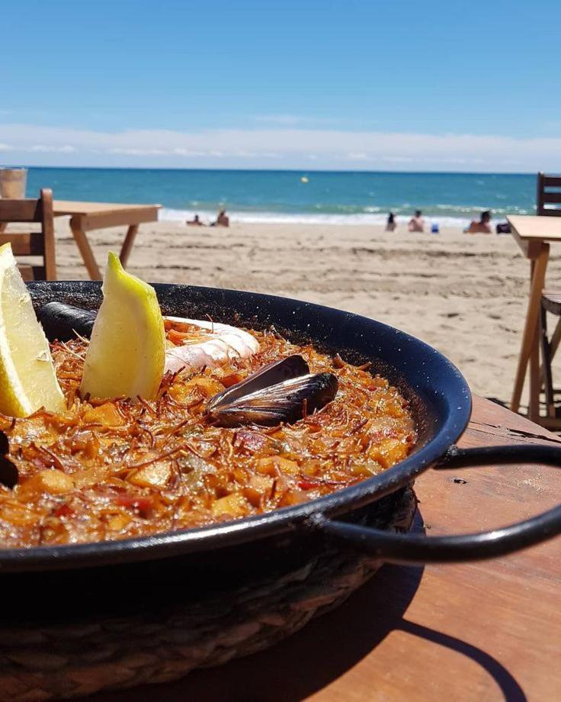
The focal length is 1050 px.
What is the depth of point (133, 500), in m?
0.395
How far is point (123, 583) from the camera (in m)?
0.353
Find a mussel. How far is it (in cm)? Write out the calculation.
Location: (274, 395)
Edges: (206, 412), (336, 378)
Span in pixels = sqrt((336 - 206)^2 + (412 - 378)^2) = 134 px
Actual span: about 6.1 cm
Depth = focal length * actual span / span in pixels = 1050 * 6.1 / 134 = 47.8 cm
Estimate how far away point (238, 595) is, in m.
0.362
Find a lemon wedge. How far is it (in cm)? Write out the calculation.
Location: (124, 339)
Edges: (118, 258), (121, 395)
Span in pixels = sqrt((121 - 118)^2 + (395 - 258)^2) = 137 px
Actual span: about 6.2 cm
Depth = focal length * actual span / span in pixels = 1050 * 6.2 / 137 = 47.5 cm
